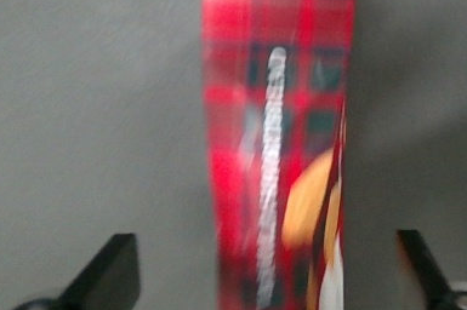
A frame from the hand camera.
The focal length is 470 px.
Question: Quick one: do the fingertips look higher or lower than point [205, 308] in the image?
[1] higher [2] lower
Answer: [1]

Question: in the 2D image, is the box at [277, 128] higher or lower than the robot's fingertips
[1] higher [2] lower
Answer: [1]

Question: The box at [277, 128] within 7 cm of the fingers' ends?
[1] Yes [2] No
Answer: [1]

